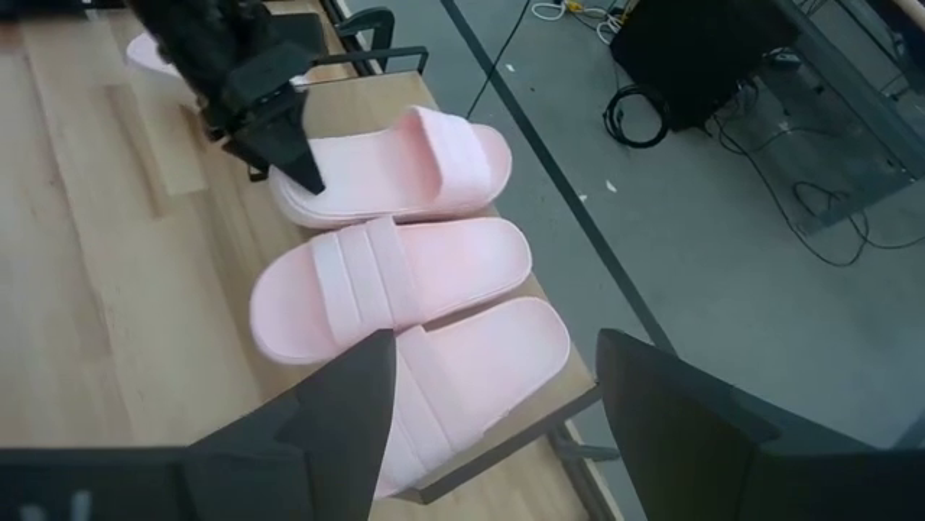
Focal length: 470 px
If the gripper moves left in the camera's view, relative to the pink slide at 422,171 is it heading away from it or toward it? toward it
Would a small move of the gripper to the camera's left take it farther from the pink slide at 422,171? no
